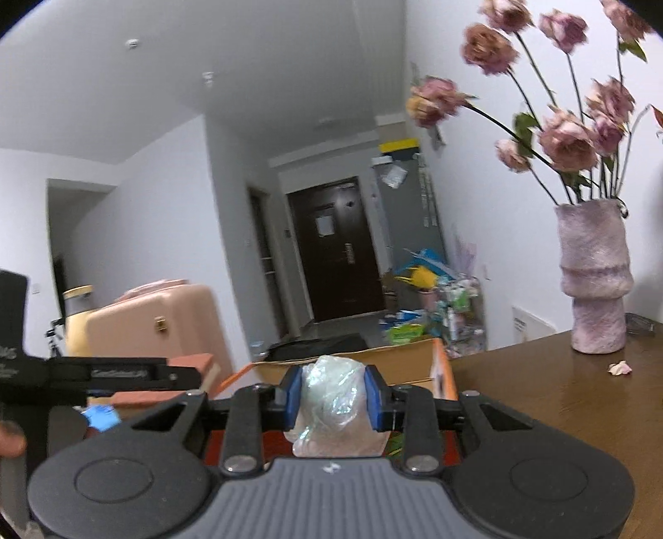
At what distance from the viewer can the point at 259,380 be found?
51.4 centimetres

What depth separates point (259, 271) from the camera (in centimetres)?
343.9

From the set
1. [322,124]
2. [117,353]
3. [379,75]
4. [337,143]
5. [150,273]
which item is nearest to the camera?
[117,353]

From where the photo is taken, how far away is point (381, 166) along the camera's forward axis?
2.895 meters

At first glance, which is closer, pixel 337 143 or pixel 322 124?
pixel 322 124

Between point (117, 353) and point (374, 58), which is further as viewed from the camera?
point (374, 58)

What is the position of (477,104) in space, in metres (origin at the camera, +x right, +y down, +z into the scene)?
(0.637, -0.749, 1.127)

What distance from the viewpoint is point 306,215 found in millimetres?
4828

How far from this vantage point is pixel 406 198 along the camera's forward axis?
2.878 m

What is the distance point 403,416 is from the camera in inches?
3.48

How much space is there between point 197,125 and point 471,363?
3176mm

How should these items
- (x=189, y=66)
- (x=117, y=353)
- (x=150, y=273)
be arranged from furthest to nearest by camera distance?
(x=150, y=273) → (x=189, y=66) → (x=117, y=353)

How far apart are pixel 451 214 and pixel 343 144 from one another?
263.3 centimetres

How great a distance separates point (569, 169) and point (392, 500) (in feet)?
1.206

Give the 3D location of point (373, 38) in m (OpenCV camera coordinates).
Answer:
(0.315, -1.802, 1.889)

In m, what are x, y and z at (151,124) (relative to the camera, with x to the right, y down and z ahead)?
(-1.772, -1.495, 2.465)

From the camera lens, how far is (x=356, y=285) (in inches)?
188.26

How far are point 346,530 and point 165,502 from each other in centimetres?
3.2

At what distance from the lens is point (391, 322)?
310.0 centimetres

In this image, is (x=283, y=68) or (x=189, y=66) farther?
(x=283, y=68)

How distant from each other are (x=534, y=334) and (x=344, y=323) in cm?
364.5

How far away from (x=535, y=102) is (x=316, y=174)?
166.95 inches

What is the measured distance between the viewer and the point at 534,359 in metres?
0.414
